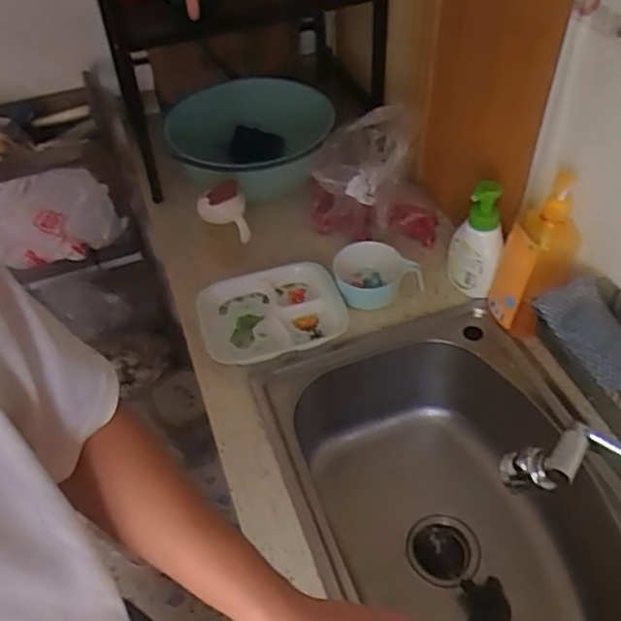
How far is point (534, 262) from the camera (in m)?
0.843
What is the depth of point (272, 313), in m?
0.993
